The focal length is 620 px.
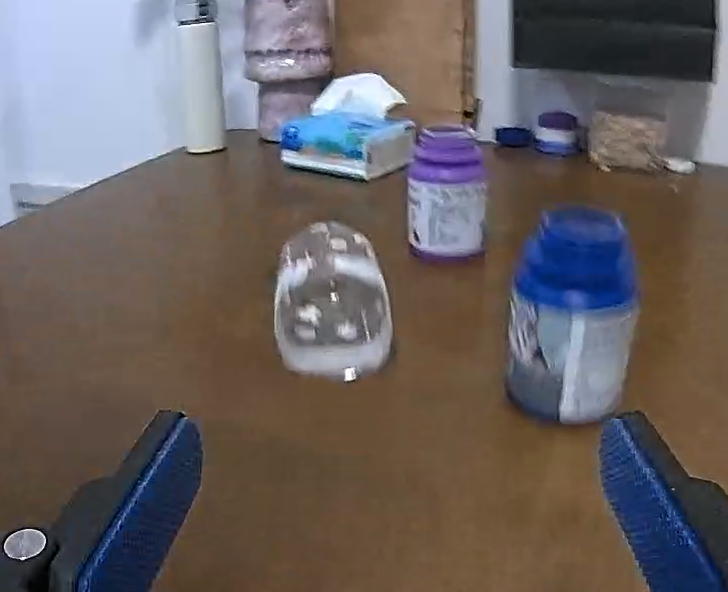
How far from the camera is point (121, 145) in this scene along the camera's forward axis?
115.0cm

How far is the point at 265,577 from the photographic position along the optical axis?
0.220 meters

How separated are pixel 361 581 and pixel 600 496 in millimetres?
110

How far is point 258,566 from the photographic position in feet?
0.740

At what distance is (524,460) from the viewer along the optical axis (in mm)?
274

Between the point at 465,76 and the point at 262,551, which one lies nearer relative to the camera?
the point at 262,551

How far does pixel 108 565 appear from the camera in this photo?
0.075 meters

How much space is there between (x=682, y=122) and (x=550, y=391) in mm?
626

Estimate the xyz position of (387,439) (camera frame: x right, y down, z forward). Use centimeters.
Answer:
(1.1, 7.0, 29.4)

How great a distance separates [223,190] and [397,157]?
204 millimetres

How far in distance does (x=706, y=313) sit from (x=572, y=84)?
49.9 cm

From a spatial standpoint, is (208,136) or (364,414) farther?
(208,136)

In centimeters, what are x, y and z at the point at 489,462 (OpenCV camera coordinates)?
(5.7, 7.7, 27.4)

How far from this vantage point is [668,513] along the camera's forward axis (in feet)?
0.270

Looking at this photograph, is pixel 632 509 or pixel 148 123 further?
pixel 148 123

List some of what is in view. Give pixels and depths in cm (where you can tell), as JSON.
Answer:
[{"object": "clear patterned glass cup", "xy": [331, 311]}, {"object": "blue jar", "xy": [570, 317], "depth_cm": 26.5}, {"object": "purple jar", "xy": [446, 191], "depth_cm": 44.6}]

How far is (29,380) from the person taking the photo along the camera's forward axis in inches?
13.41

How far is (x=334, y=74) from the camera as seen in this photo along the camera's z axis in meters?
0.865
